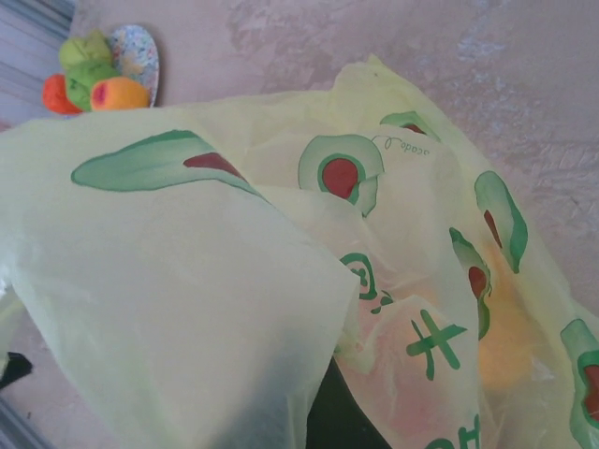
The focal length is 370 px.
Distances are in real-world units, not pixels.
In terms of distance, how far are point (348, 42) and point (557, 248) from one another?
23.5 centimetres

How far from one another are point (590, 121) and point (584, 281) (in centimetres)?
9.6

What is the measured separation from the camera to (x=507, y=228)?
7.07 inches

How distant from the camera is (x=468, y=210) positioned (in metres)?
0.190

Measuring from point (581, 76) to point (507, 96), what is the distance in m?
0.040

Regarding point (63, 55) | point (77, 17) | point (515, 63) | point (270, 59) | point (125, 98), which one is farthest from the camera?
point (77, 17)

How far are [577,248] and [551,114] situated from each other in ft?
0.281

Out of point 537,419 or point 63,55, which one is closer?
point 537,419

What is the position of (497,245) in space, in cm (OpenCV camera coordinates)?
(9.9, 1.2, 18.2)

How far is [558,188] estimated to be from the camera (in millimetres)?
223

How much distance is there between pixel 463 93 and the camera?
26.5 cm

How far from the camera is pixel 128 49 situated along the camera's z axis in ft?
1.762

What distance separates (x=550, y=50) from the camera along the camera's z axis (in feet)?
0.782

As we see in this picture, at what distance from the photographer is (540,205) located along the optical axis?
22.7cm

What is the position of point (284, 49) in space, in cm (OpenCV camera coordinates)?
(-1.3, -17.5, 37.2)

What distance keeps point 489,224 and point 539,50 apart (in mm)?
143

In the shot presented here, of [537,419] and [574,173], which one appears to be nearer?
[537,419]

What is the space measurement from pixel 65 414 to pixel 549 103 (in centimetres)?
61.6

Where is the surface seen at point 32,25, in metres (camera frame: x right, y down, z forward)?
(-0.495, -0.367, 0.684)

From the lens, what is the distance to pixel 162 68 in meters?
0.490

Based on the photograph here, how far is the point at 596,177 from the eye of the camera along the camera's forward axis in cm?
21.4

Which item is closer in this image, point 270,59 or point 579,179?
point 579,179

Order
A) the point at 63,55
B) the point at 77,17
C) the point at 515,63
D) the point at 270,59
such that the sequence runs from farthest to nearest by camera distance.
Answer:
the point at 77,17
the point at 63,55
the point at 270,59
the point at 515,63
